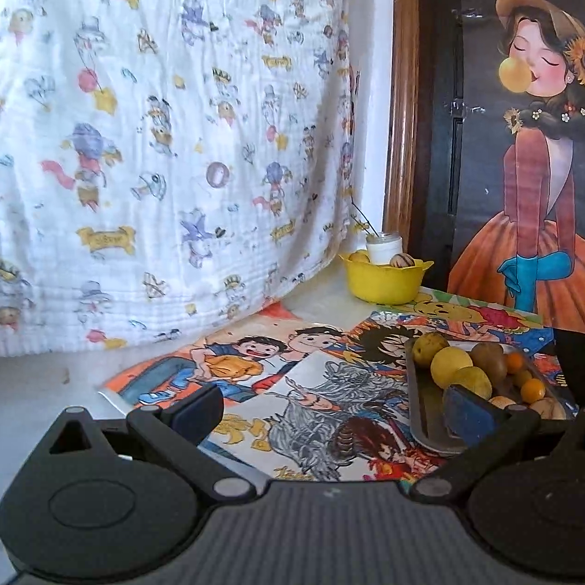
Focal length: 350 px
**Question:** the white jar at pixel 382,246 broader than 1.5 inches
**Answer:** yes

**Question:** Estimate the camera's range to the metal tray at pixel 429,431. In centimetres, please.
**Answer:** 33.1 centimetres

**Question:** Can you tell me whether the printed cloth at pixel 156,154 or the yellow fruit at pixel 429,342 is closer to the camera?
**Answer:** the printed cloth

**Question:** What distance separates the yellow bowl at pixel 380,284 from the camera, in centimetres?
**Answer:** 72.7 centimetres

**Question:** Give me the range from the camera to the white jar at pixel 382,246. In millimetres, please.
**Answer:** 730 millimetres

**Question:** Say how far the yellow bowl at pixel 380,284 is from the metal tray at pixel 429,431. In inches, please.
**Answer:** 17.0 inches

